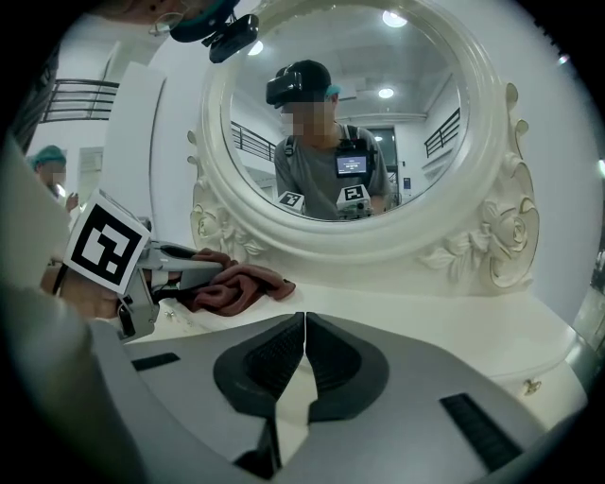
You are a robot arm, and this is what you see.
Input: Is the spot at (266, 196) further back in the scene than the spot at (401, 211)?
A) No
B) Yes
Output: B
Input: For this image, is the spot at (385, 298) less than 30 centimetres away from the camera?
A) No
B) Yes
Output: B
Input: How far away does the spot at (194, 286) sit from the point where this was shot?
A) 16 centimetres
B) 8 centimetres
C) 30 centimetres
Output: A
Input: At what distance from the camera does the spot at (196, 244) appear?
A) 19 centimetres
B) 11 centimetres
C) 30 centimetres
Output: C
